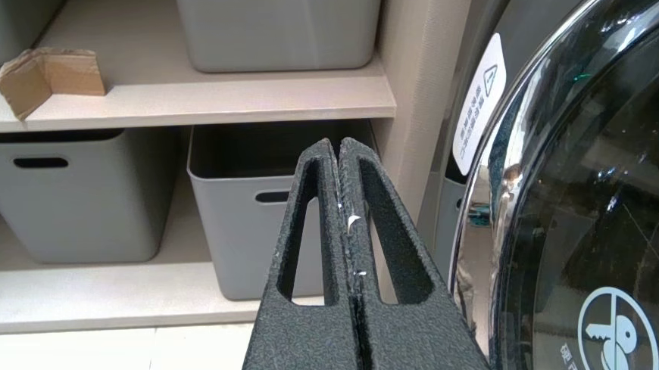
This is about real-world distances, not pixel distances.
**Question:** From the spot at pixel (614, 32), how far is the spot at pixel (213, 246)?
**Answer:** 58.7 cm

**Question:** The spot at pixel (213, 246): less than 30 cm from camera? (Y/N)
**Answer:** N

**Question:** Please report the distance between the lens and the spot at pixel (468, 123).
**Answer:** 32.3 cm

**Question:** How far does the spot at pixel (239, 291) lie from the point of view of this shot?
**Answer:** 78.6 cm

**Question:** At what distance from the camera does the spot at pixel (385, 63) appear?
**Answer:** 58.0 cm

